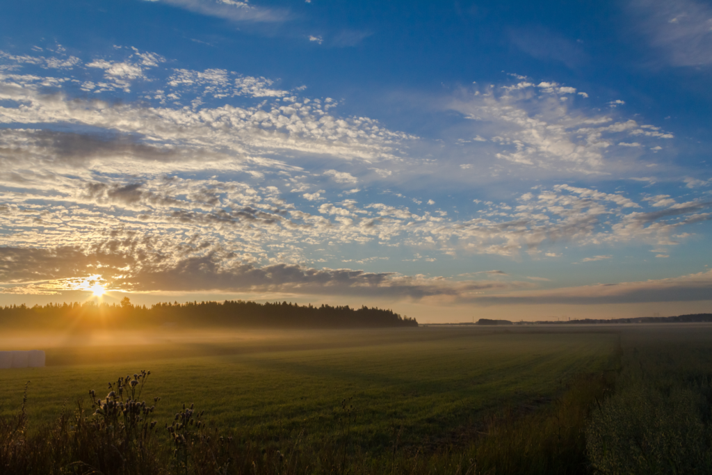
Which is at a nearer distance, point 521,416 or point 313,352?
point 521,416

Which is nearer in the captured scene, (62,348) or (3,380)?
(3,380)

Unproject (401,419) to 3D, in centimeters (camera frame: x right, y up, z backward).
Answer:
(153, -612, -1381)

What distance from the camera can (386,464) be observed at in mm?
6508

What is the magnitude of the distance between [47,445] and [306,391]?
50.4 ft

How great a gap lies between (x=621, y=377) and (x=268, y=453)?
19.8 meters

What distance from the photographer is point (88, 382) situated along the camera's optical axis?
22.6m

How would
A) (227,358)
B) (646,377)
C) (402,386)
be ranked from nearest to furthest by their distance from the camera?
(646,377), (402,386), (227,358)

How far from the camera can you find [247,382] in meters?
22.8

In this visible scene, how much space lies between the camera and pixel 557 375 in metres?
26.9

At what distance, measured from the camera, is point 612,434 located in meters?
7.27

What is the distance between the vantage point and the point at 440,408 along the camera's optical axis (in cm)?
1577

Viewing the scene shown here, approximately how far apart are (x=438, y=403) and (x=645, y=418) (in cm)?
965

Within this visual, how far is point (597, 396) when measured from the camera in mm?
14602

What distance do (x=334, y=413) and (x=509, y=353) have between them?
3694 cm

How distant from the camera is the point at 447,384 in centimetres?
2211

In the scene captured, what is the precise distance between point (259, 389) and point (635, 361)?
25.3 m

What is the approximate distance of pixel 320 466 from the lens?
19.4 ft

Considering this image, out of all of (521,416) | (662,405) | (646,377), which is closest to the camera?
(662,405)

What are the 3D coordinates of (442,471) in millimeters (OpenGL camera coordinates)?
(1438, -3892, -6809)

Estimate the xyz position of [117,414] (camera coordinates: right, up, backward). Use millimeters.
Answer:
(-2717, -2023, -4676)

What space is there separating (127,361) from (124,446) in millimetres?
40940
